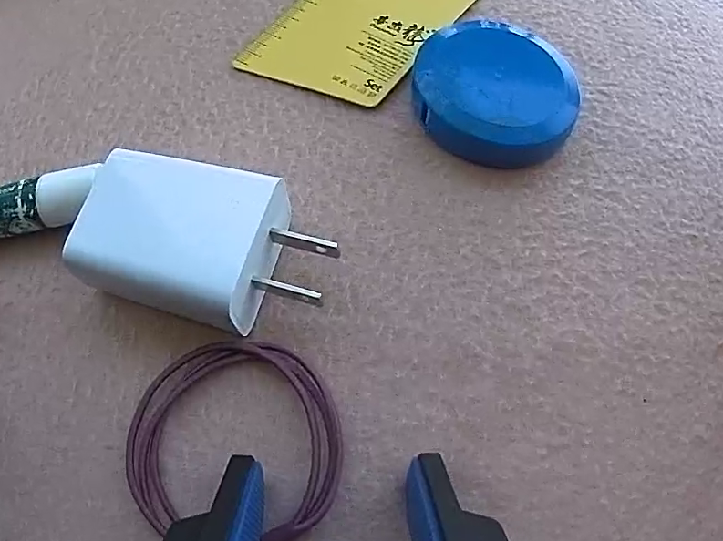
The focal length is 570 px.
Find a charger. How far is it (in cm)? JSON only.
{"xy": [191, 240], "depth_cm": 12.0}
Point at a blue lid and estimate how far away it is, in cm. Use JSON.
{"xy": [494, 92], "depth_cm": 13.9}
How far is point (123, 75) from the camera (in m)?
0.16
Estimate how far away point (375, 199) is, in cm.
14.5
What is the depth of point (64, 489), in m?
0.13
